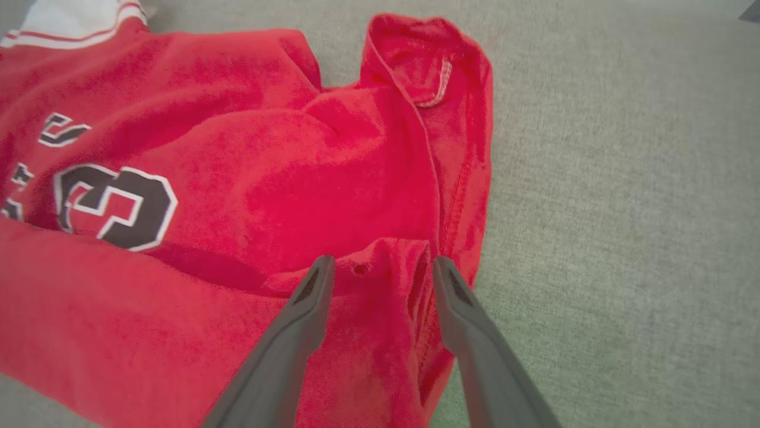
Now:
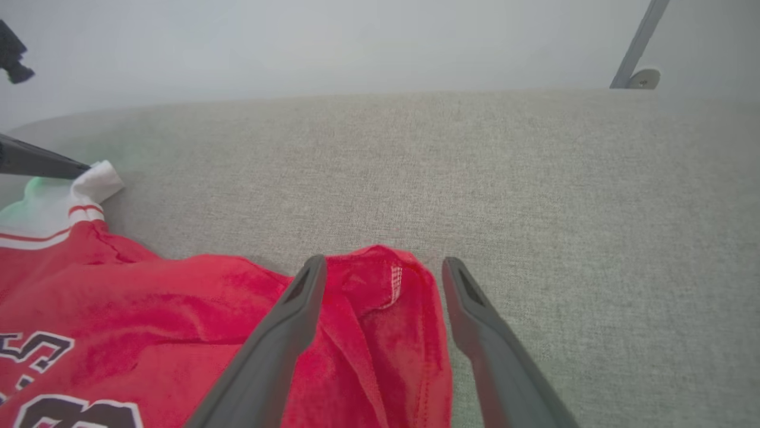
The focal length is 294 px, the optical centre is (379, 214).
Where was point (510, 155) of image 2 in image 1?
[624, 94]
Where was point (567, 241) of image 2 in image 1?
[681, 227]
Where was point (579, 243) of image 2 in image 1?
[695, 232]
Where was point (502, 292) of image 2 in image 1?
[584, 280]
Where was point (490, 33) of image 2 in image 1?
out of view
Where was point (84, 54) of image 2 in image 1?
out of view
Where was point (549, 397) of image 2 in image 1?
on the gripper
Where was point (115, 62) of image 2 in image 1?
out of view
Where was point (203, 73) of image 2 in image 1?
out of view
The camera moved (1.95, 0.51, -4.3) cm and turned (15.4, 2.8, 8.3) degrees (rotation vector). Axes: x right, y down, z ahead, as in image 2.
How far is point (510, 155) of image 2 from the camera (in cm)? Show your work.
Match in image 1: (624, 94)
Lens distortion: too large to triangulate
Depth ≈ 21.7 cm
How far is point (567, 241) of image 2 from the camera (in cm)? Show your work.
Match in image 1: (681, 227)
Lens distortion: too large to triangulate
Depth ≈ 17.2 cm
